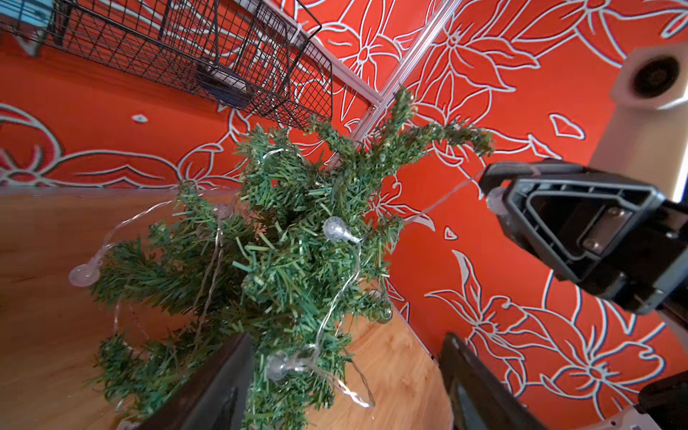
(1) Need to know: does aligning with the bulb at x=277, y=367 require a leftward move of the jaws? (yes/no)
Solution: Yes
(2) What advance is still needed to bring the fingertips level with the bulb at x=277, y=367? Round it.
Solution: 4 cm
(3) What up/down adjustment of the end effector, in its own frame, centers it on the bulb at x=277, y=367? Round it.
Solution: 7 cm down
